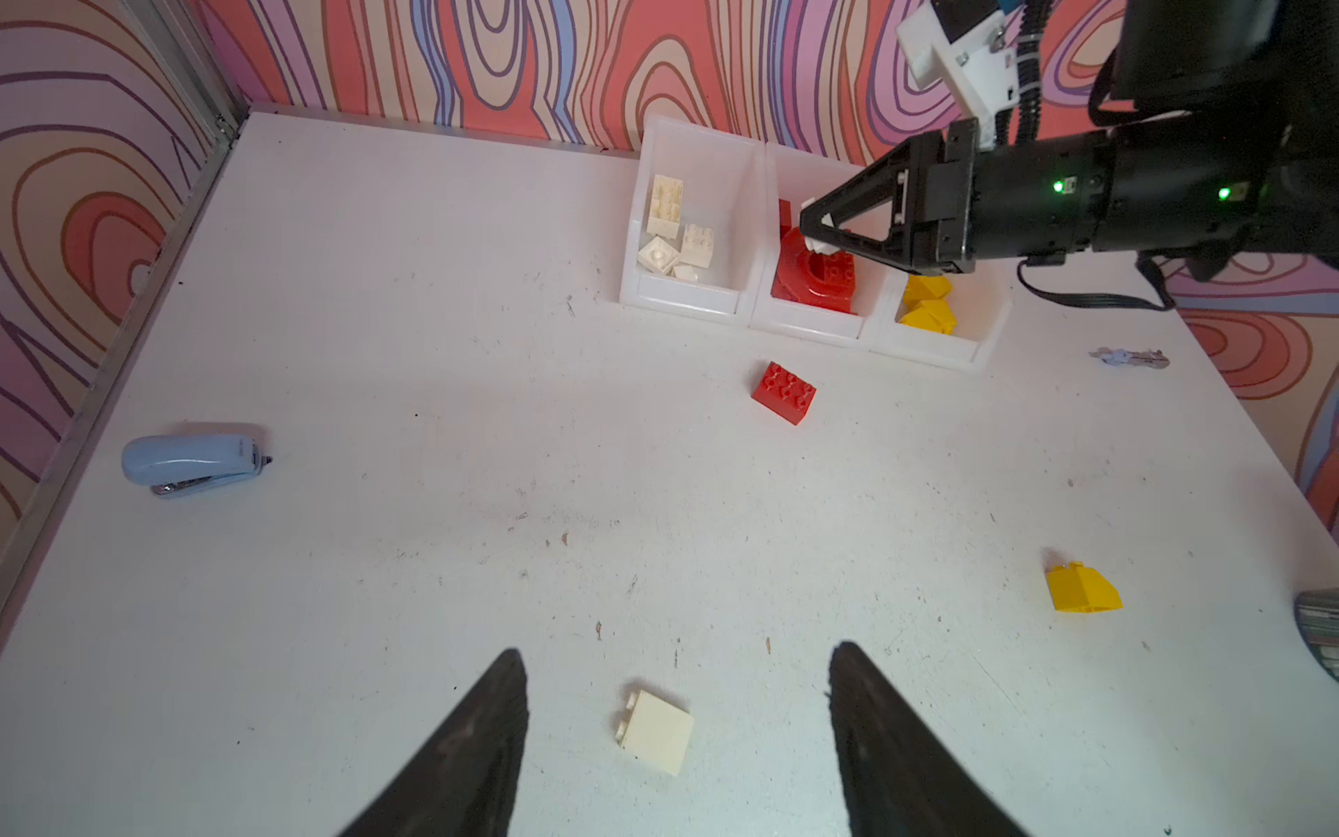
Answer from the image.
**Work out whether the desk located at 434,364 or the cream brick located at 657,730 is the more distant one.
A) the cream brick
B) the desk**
B

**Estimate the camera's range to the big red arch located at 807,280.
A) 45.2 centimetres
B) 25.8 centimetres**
A

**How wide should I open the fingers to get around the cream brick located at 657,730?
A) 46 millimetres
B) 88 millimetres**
A

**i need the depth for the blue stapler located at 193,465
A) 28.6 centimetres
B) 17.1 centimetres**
A

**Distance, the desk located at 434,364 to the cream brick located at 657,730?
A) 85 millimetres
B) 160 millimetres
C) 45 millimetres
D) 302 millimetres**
D

